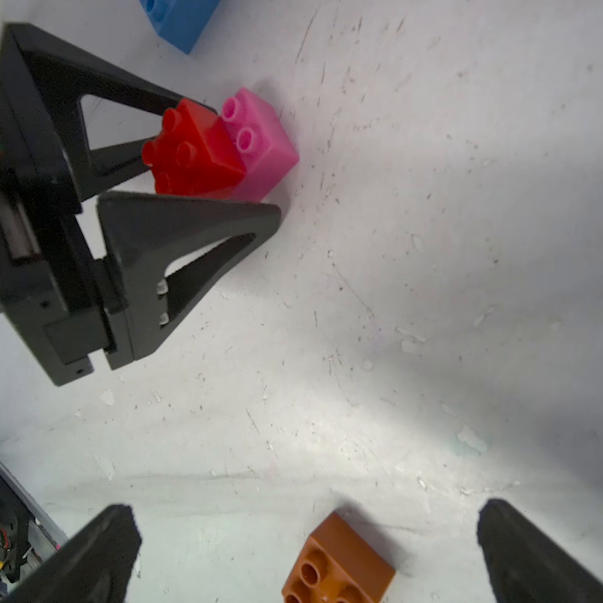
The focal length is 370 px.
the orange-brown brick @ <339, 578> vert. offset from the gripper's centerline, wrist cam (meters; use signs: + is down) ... +0.057
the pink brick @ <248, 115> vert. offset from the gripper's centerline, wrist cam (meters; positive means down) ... -0.088
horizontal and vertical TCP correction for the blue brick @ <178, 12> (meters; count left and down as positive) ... (+0.064, -0.131)
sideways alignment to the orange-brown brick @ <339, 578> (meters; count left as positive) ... -0.014
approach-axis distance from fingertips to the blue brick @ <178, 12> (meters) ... 0.168
